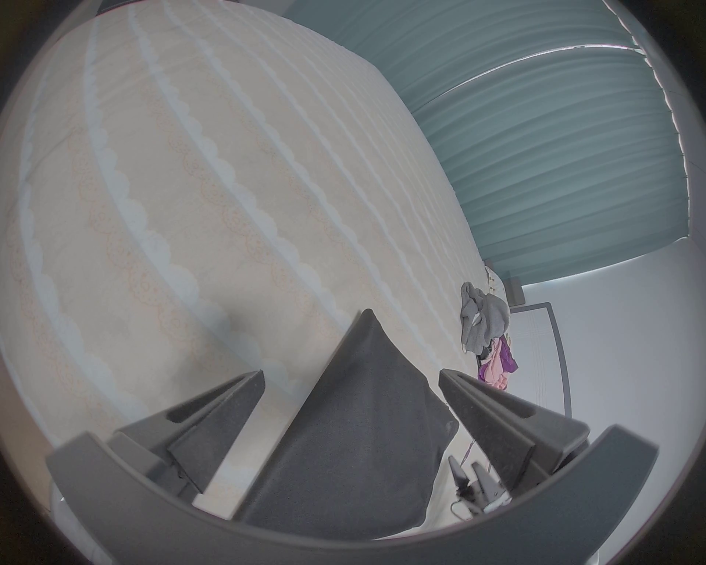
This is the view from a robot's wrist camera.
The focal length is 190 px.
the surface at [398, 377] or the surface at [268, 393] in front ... the surface at [268, 393]
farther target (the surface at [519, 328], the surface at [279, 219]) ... the surface at [519, 328]
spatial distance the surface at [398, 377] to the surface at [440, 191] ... 0.72 m
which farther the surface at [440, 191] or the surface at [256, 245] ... the surface at [440, 191]
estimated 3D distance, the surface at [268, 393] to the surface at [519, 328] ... 1.62 m
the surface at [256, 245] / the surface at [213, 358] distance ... 0.09 m
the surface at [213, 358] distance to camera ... 0.10 m
